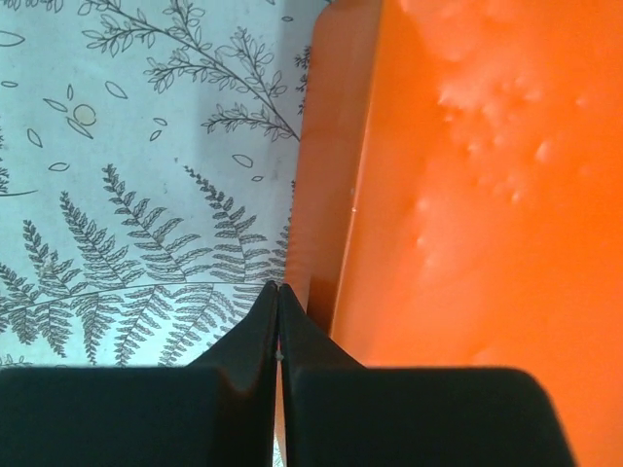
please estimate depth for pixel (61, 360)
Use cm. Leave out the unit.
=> 17.2
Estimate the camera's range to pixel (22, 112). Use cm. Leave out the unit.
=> 13.7
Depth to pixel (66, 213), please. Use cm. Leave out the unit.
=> 15.2
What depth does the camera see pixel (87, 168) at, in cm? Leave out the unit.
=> 14.9
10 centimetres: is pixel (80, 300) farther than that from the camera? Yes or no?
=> yes
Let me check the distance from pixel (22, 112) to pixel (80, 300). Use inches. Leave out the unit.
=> 2.9
